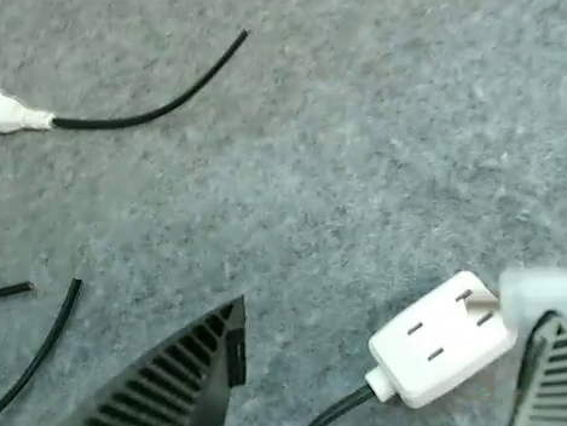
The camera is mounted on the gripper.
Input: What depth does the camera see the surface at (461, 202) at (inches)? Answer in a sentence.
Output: From the lens, the surface at (461, 202) is about 8.1 in away.
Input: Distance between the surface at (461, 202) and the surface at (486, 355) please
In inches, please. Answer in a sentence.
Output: The distance separating the surface at (461, 202) and the surface at (486, 355) is roughly 2.3 in.
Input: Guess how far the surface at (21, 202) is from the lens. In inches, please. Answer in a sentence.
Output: The range from the camera to the surface at (21, 202) is 9.7 in.
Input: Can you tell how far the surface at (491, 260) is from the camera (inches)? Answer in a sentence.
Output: The surface at (491, 260) sits 7.8 in from the camera.
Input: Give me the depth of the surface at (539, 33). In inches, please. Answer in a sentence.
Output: The surface at (539, 33) has a depth from the camera of 8.4 in.
